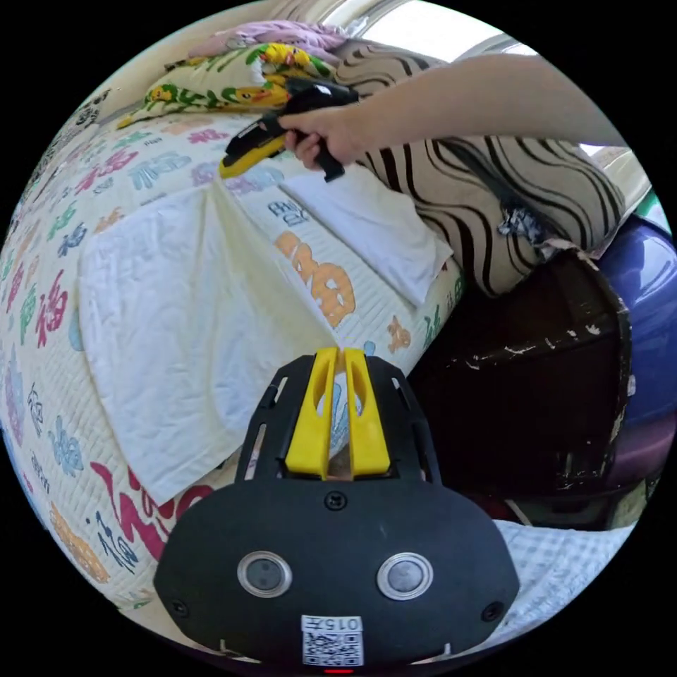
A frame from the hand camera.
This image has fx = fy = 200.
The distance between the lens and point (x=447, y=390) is 14.8 inches.
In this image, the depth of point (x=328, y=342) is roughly 11.1 inches.
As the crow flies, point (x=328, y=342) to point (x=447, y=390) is 11.0 inches.
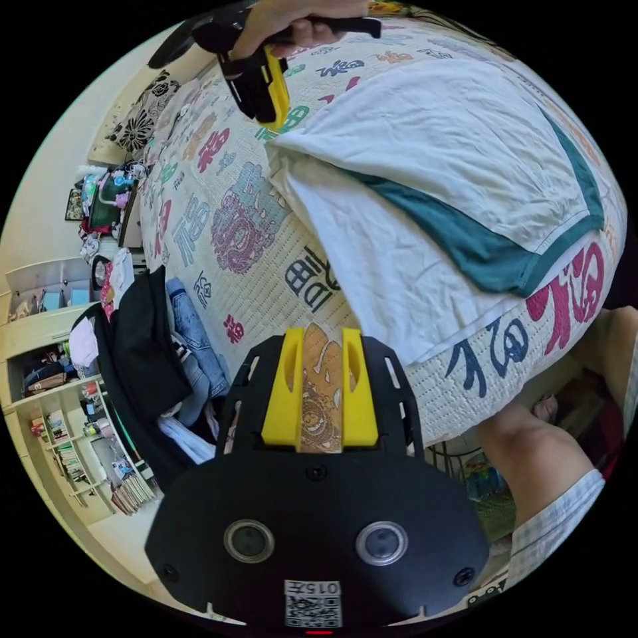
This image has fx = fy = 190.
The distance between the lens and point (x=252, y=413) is 2.7 inches.
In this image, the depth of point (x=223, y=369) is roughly 12.9 inches.
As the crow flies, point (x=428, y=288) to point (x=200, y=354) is 14.4 inches.
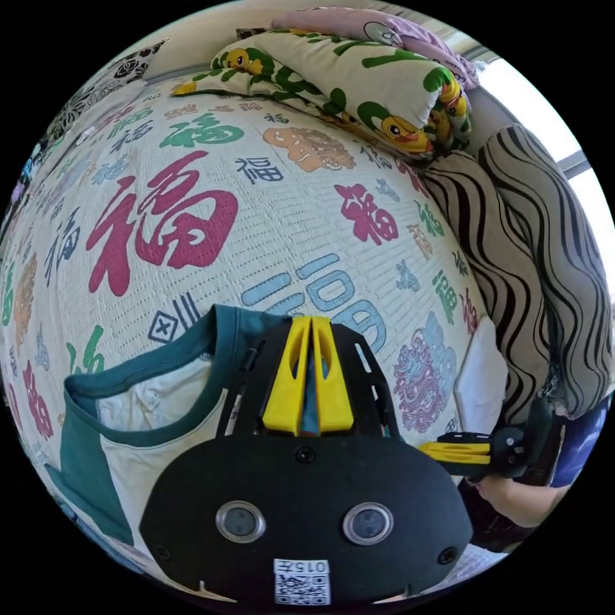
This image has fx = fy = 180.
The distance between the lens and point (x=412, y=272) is 10.4 inches.
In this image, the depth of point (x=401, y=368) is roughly 8.4 inches.
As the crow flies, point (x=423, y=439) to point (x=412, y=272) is 10.7 inches.
